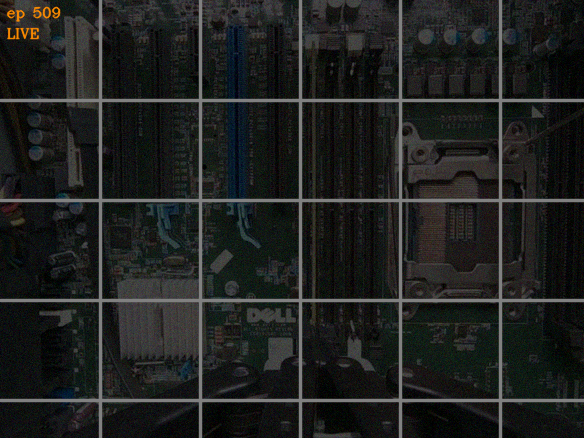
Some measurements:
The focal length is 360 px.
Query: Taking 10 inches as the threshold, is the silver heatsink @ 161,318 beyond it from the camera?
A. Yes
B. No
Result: B
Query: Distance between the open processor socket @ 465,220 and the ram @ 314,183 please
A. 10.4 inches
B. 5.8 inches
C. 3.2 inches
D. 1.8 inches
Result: C
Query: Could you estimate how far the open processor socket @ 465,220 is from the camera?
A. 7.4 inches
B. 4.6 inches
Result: A
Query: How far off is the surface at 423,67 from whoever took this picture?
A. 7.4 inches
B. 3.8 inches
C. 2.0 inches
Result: A
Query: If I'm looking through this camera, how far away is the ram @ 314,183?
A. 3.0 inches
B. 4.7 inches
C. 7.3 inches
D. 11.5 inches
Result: C
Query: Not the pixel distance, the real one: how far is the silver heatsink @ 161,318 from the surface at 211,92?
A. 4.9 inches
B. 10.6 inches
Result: A
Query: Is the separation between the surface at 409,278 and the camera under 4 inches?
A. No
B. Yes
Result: A
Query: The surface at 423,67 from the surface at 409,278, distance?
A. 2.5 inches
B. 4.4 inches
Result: B
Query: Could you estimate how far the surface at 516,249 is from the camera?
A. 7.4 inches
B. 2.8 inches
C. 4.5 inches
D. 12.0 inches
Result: A
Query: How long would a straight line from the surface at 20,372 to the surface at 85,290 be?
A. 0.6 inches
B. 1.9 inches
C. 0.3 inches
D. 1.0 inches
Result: B
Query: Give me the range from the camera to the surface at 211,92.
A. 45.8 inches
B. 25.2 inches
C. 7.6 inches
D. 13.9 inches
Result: C
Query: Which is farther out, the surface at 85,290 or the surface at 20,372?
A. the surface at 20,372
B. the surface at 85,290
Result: B
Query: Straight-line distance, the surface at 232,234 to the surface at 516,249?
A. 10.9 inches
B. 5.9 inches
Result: B
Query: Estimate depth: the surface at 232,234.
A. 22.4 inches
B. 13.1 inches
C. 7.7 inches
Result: C
